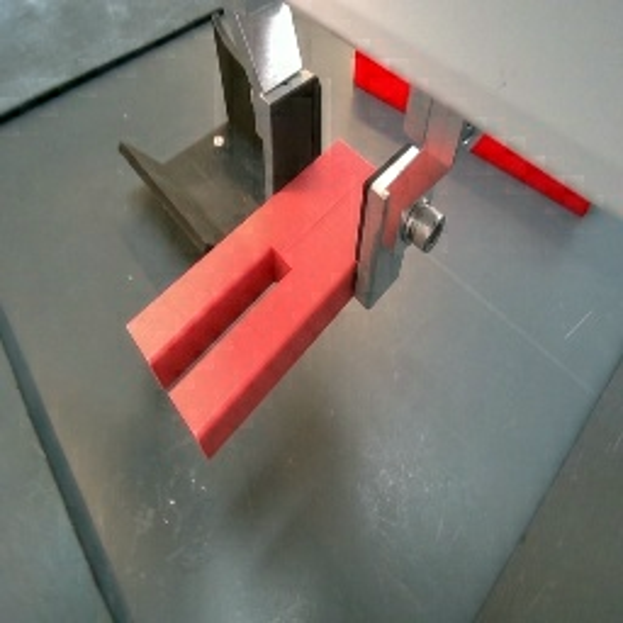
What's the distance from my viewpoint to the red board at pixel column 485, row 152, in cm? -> 32.3 cm
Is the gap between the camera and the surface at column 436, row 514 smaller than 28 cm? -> yes
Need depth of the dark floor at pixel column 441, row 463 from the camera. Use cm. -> 20.6 cm
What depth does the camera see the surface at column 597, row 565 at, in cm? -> 15.2 cm
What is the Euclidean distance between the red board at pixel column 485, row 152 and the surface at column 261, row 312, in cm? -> 28.0 cm
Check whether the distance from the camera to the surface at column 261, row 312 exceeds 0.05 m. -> yes
